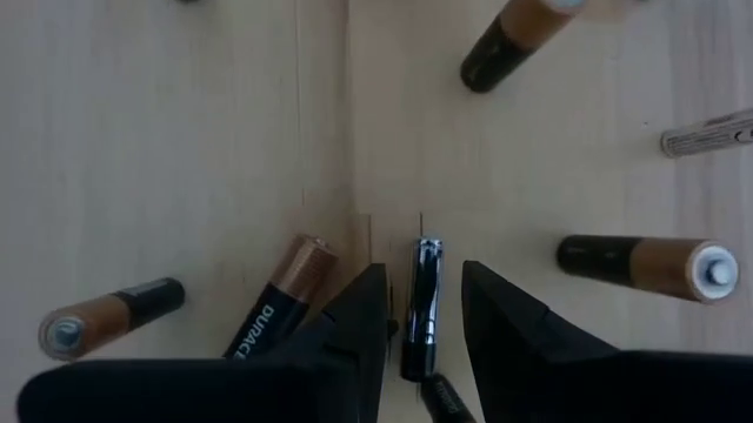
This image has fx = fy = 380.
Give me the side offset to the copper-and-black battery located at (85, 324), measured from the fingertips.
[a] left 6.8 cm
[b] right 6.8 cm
[a]

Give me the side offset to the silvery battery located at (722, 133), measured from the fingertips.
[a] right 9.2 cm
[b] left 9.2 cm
[a]

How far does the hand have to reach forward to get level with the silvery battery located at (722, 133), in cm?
1.9 cm.

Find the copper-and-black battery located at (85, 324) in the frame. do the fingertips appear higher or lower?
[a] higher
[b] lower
[a]

